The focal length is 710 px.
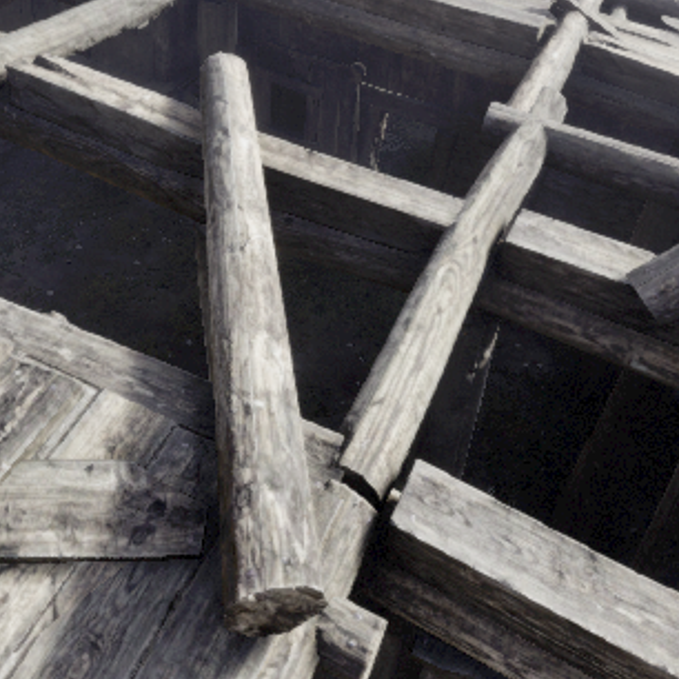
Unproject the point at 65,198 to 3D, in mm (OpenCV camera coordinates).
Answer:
(-5048, -2688, 13275)

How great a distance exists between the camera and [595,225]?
12.2m

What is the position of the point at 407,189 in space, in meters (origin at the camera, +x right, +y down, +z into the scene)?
(0.56, -1.23, 5.58)

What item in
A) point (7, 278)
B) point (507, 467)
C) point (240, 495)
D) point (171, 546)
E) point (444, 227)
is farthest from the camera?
point (7, 278)

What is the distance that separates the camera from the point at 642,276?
189 inches

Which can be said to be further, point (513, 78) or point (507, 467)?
point (507, 467)

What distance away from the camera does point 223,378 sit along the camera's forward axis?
3776 mm

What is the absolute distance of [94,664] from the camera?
337cm

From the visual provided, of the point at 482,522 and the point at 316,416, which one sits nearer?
the point at 482,522

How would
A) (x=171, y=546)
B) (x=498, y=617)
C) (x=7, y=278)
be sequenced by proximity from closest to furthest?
(x=171, y=546) < (x=498, y=617) < (x=7, y=278)

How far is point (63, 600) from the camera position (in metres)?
3.51

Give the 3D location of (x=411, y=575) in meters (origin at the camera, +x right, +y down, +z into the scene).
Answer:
(0.40, 1.22, 3.96)

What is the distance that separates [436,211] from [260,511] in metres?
3.00

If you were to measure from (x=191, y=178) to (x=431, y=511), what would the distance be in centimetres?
371

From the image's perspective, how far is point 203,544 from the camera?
3609 millimetres

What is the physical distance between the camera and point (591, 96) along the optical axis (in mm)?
8059

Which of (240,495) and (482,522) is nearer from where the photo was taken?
(240,495)

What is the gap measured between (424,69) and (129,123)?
7070mm

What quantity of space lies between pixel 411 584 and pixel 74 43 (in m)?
6.03

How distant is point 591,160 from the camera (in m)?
6.23

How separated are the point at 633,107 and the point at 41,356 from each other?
22.8ft

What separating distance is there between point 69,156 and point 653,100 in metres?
6.36

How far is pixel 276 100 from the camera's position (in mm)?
13425
